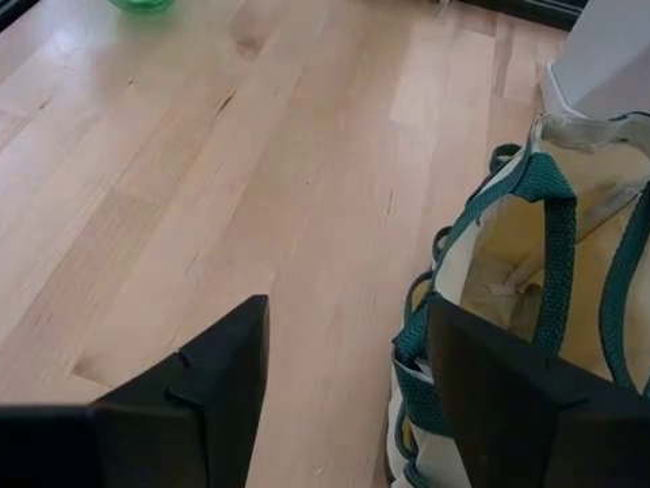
the spot at pixel (156, 79) vs the spot at pixel (276, 460) nearer - the spot at pixel (276, 460)
the spot at pixel (299, 311) depth from viewpoint - 297mm
the spot at pixel (448, 49) range from camera - 489mm
